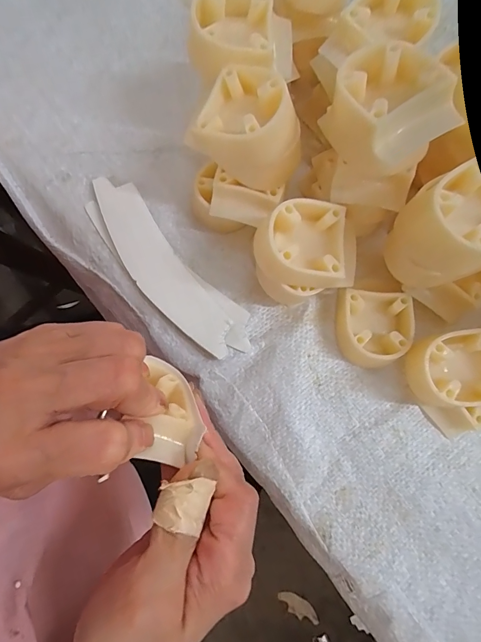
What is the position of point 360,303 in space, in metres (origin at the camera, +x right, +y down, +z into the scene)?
(0.082, -0.012, 0.240)

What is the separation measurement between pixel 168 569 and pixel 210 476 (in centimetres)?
3.8

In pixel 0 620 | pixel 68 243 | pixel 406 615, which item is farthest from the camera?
pixel 68 243

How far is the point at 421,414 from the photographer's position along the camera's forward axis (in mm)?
244

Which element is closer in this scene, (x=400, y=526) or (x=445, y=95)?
(x=445, y=95)

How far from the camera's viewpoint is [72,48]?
28.9 cm

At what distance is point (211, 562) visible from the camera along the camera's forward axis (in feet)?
0.480

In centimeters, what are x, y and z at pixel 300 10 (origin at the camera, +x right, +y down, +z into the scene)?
(3.9, -20.1, 23.0)

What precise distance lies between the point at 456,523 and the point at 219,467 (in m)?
0.175

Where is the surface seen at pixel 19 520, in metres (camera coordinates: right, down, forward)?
(-0.118, 0.106, 0.189)

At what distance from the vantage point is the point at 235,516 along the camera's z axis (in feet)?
0.511

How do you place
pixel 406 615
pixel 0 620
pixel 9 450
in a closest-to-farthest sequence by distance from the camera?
pixel 9 450 → pixel 0 620 → pixel 406 615

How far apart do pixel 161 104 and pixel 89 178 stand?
0.270 ft

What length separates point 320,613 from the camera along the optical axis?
85.4 centimetres

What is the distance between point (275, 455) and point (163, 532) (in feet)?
0.343

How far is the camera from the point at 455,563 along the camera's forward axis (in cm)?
22.6

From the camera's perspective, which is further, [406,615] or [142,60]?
[142,60]

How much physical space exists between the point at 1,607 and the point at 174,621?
9.8cm

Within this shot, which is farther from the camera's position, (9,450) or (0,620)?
(0,620)

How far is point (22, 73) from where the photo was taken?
284 millimetres

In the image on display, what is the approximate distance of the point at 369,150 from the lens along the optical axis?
0.579ft

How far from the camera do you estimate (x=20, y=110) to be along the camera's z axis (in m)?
0.275

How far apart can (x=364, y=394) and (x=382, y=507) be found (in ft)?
0.240
